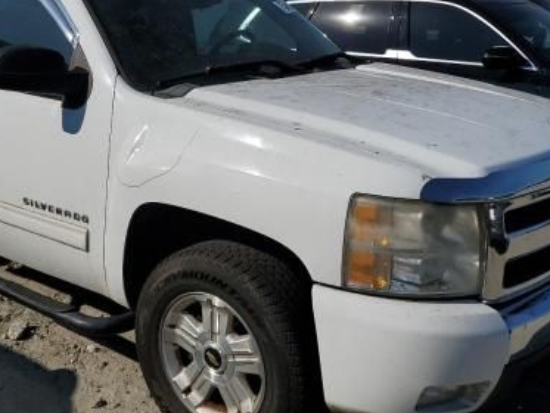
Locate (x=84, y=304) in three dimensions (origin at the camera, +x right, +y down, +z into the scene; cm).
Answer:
(-105, 54, 421)

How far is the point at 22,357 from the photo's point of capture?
3.66 metres

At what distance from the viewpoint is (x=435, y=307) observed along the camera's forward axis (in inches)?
95.8

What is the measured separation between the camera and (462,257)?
8.06ft

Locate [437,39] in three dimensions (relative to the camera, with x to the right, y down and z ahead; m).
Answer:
(1.28, -1.33, 6.27)

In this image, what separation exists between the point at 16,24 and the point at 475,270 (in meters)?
2.38

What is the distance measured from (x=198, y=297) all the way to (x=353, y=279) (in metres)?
0.66

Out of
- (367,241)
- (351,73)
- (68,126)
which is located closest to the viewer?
(367,241)

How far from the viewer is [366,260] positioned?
2.44m

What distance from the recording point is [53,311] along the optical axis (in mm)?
3370

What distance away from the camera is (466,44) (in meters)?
6.13

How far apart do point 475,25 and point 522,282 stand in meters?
3.89

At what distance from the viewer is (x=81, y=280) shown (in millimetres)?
3326

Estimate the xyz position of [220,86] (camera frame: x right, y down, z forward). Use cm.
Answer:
(-22, -49, 315)

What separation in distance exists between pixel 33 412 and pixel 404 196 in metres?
1.86

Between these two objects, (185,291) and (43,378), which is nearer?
(185,291)

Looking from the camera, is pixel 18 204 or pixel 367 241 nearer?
pixel 367 241

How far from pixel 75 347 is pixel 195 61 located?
154 cm

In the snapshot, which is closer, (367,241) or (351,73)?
(367,241)

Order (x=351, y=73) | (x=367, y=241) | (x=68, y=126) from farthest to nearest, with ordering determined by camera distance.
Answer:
(x=351, y=73) > (x=68, y=126) > (x=367, y=241)

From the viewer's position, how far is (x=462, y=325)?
2.41m

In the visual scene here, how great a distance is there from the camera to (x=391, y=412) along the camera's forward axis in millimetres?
2505

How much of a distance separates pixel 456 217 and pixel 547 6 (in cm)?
517
